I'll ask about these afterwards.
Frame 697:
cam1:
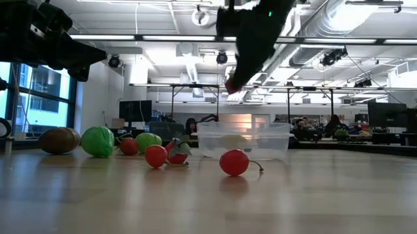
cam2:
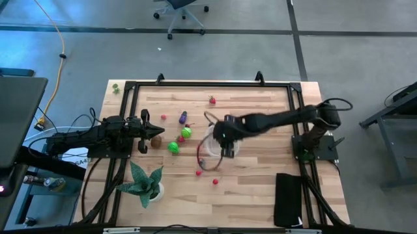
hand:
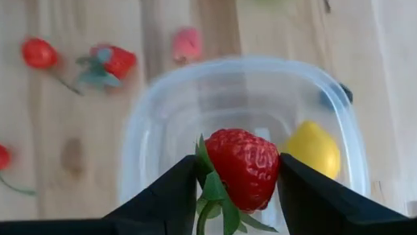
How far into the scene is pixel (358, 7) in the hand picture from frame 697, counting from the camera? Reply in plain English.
It's roughly 26.1 centimeters from the lens.

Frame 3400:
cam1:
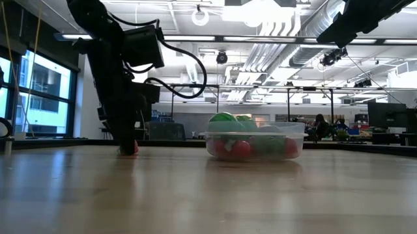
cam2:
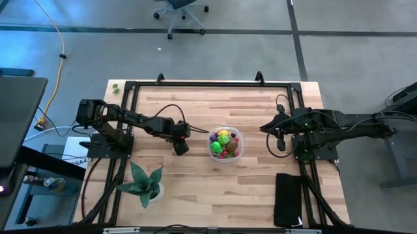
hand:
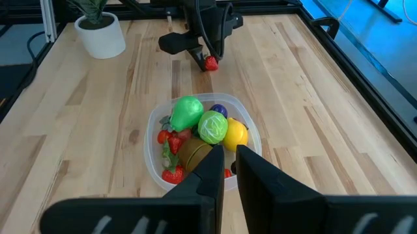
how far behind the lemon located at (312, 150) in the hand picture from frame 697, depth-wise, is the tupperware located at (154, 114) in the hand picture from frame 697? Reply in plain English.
4.0 centimeters.

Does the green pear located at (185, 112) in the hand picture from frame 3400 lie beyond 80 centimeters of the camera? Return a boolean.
false

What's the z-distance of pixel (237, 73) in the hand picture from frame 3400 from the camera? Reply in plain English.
I'd say 51.5 centimeters.

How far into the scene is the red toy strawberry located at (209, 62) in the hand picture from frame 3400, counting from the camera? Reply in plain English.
The depth is 49.6 centimeters.

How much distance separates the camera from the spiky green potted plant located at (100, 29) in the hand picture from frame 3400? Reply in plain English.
49.9 centimeters from the camera.

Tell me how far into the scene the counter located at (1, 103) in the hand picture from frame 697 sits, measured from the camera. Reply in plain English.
The camera is 23.0 centimeters from the counter located at (1, 103) in the hand picture from frame 697.

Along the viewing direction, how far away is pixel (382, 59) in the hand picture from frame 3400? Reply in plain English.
Close to 241.0 centimeters.

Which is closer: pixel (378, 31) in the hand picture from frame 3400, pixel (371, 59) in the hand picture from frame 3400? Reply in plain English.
Pixel (371, 59) in the hand picture from frame 3400 is in front.

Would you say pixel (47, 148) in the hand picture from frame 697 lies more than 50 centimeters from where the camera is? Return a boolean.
false

